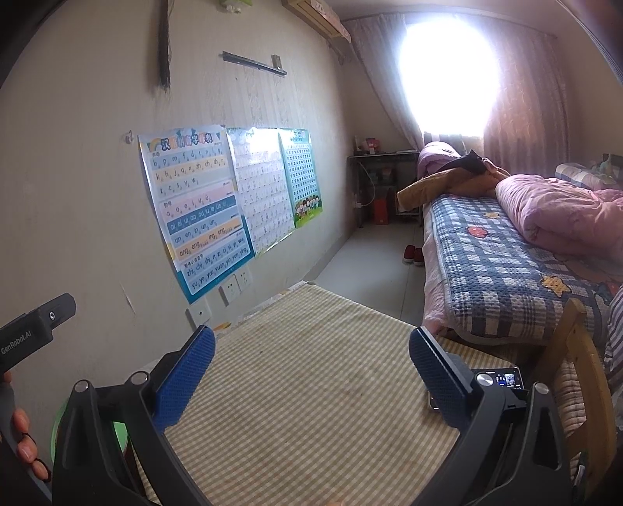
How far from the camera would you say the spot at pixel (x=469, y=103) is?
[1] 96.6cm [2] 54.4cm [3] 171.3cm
3

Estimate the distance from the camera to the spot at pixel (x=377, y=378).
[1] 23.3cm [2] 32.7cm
2

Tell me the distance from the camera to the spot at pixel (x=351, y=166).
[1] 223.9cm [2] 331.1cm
1

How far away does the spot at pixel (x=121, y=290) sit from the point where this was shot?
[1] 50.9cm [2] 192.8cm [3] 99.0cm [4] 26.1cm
1

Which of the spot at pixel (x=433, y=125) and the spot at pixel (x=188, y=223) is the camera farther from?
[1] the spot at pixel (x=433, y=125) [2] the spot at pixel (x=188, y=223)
1

